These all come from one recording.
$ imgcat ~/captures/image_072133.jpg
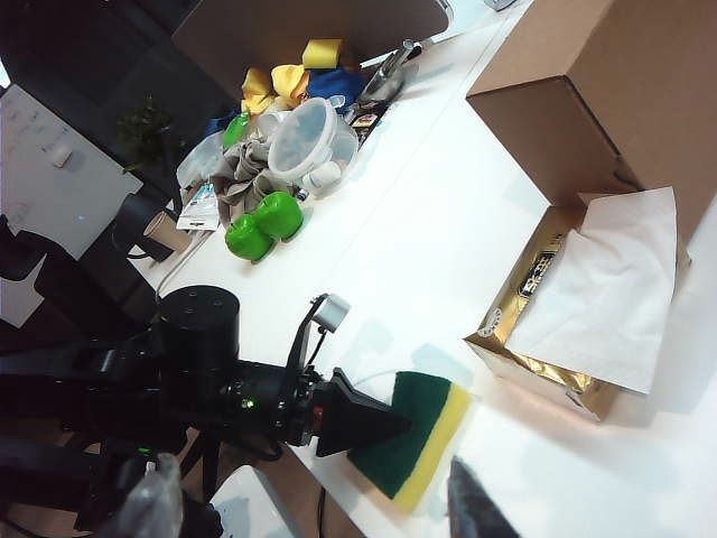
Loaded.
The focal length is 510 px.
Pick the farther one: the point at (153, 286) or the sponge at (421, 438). the point at (153, 286)
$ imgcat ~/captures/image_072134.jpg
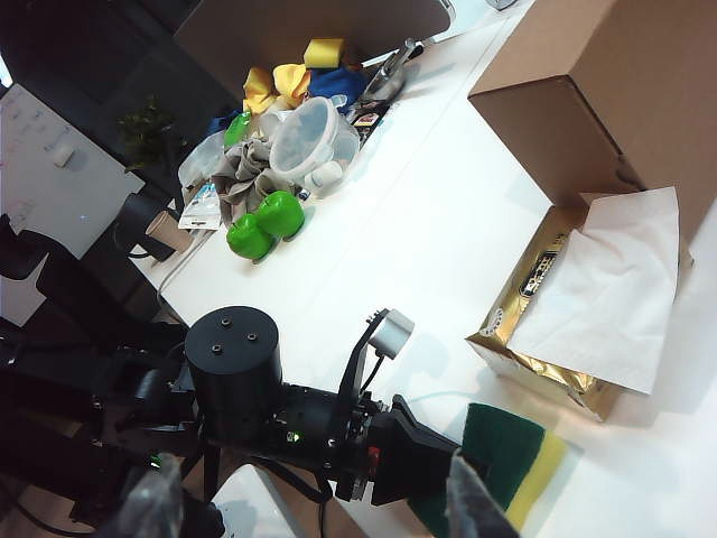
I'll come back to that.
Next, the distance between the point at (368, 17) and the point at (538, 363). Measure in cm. 85.6 cm
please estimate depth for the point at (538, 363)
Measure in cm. 33.1 cm
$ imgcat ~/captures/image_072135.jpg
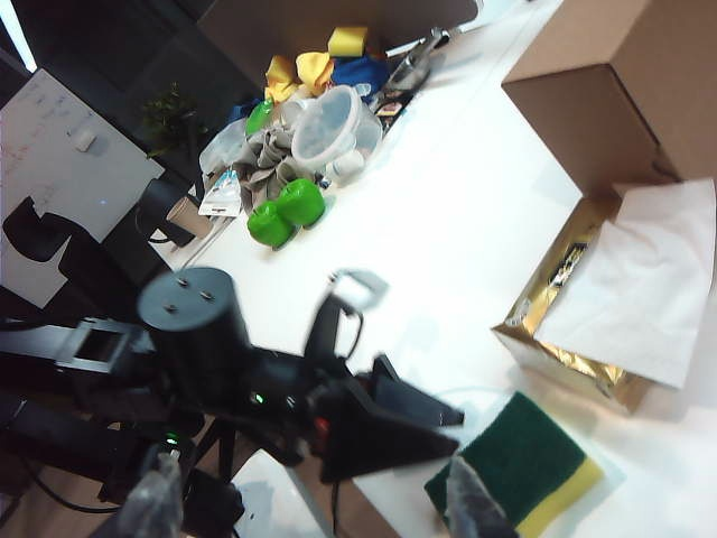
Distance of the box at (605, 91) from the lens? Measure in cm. 29.8 cm
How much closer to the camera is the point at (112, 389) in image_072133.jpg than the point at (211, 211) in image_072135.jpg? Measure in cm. 92.9 cm
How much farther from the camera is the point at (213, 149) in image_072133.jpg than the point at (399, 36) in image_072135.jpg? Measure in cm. 40.8 cm
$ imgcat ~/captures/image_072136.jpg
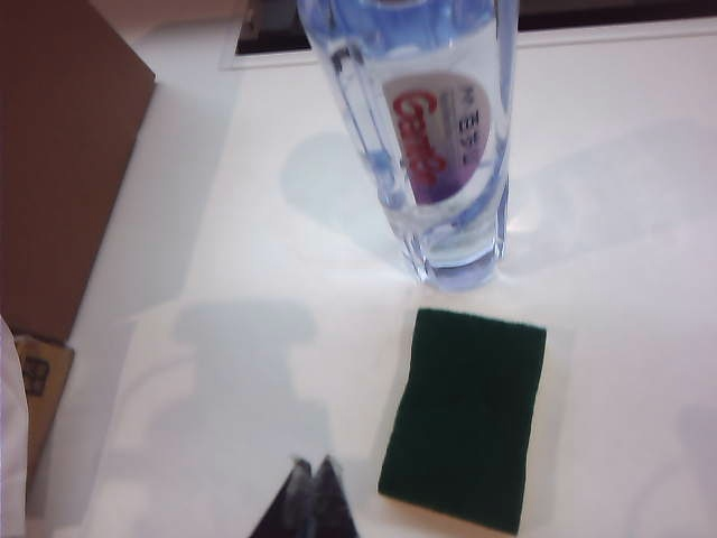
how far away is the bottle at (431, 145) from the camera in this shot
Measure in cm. 16.2 cm
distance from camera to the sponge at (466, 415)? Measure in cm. 26.0 cm
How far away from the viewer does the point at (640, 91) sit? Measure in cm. 33.2 cm
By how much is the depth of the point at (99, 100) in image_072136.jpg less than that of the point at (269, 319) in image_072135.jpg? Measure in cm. 41.7 cm
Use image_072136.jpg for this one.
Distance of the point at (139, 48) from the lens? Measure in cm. 46.0 cm
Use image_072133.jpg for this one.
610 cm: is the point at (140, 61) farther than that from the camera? no
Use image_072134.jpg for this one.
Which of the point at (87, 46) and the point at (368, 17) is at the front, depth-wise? the point at (368, 17)
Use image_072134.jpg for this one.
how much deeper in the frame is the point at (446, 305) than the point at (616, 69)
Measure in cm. 21.3 cm
